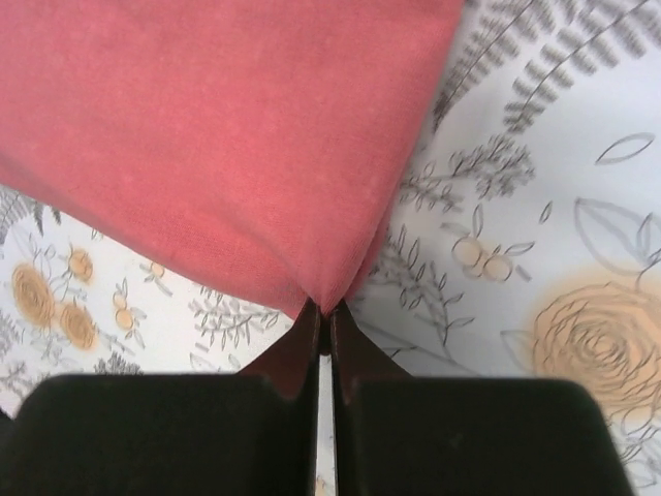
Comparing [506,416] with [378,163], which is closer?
[506,416]

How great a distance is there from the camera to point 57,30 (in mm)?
170

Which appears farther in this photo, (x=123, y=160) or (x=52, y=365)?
(x=52, y=365)

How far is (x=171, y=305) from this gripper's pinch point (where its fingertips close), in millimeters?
86

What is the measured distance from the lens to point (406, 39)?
0.117 meters

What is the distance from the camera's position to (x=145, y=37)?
0.151 m

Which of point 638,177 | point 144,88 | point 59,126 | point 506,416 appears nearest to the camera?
point 506,416

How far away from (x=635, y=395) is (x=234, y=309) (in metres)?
0.145

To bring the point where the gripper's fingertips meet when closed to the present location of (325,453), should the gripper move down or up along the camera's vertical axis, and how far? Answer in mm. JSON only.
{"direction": "down", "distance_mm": 23}

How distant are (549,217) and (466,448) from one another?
0.344ft

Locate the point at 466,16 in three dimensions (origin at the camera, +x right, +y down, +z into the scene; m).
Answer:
(0.039, -0.067, 0.114)

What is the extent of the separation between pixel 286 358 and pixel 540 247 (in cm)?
8.2

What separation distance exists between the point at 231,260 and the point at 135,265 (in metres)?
0.071

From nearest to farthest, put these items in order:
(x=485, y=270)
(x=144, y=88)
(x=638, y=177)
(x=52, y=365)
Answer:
(x=638, y=177)
(x=485, y=270)
(x=144, y=88)
(x=52, y=365)

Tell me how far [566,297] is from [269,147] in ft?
0.346

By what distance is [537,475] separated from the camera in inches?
1.15

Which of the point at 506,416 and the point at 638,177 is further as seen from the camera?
the point at 638,177

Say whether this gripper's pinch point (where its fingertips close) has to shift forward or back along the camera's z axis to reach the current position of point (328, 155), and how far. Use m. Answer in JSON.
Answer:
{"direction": "back", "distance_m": 0.018}

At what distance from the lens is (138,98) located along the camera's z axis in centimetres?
15.6

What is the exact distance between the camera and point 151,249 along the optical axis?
6.78 inches

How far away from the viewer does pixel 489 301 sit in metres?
0.130

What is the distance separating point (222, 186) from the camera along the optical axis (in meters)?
0.148

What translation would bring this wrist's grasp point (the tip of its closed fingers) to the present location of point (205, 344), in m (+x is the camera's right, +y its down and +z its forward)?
(-0.057, 0.024, 0.040)

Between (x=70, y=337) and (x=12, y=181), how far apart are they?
0.301 ft

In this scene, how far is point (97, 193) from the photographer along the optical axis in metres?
0.176

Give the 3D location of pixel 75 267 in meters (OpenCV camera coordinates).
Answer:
(-0.138, 0.008, 0.218)

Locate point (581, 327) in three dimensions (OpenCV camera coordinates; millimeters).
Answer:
(75, 22, 120)
